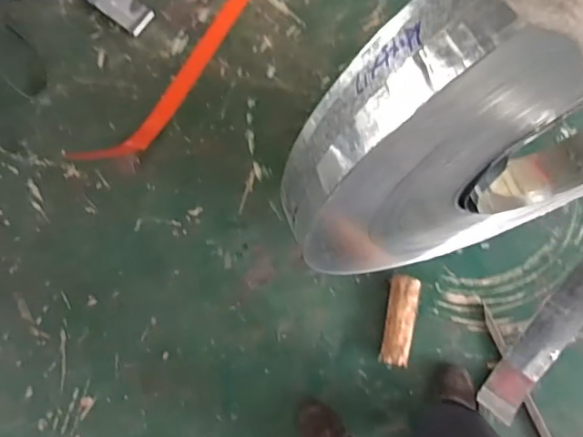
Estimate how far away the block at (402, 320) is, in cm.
136.1
